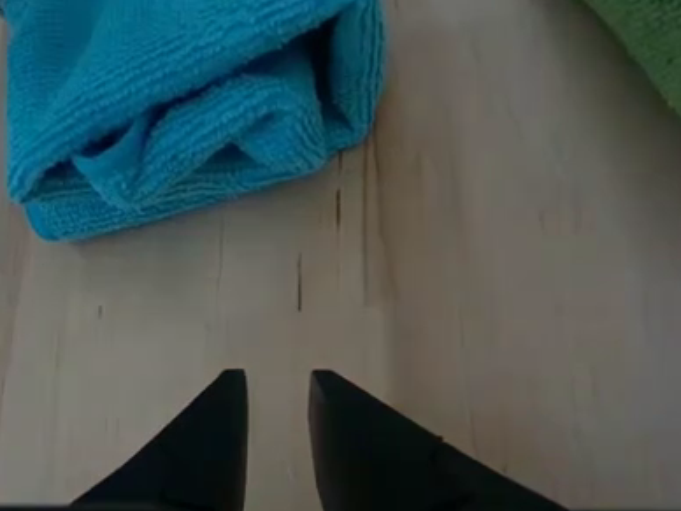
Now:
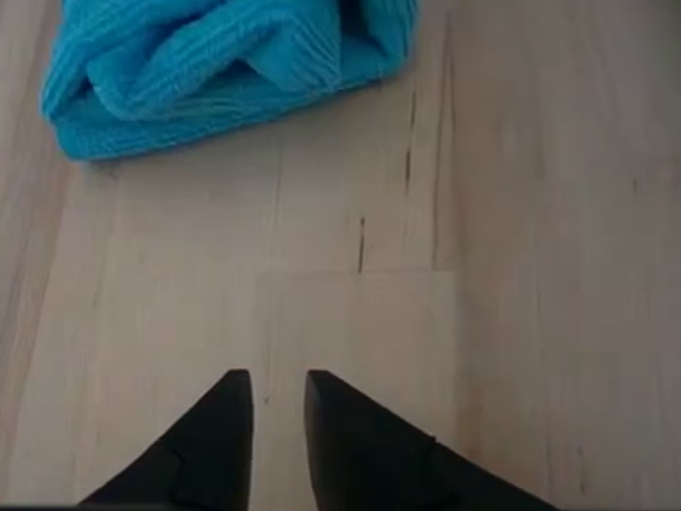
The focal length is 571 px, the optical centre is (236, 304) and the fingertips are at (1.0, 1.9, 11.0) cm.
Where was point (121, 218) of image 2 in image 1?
[86, 286]
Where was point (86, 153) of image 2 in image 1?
[60, 233]
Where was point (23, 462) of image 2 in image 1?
[2, 488]
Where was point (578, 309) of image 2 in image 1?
[495, 332]
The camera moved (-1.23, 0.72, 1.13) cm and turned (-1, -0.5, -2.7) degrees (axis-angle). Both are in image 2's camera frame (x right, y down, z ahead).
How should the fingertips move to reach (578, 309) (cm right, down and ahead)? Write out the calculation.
Same point in image 1: (495, 332)
Lens distortion: small
Without the rotation = (495, 332) rotated by (1, 0.5, 2.7) degrees = (499, 334)
Parallax in x = 499 − 578 = -79 px
Pixels from centre = 499 − 236 = 263 px
Depth = (focal length × move right − pixels from centre × move ahead) ÷ parallax = (571 × (-1.23) − 263 × 1.13) ÷ (-79) = (-702.33 − 297.19) ÷ (-79) = -999.52 ÷ (-79) = 12.7 cm
Right of the camera = (x − centre x) × depth ÷ focal length = (578 − 236) × 12.7 ÷ 571 = 7.6 cm
Down from the camera = (y − centre y) × depth ÷ focal length = (309 − 304) × 12.7 ÷ 571 = 0.1 cm
From the fingertips = (right, down, depth) − fingertips = (7.6, 0.1, 12.7) − (1.0, 1.9, 11.0) = (6.6, -1.8, 1.7) cm
If I closed now, would that point be between the fingertips? no
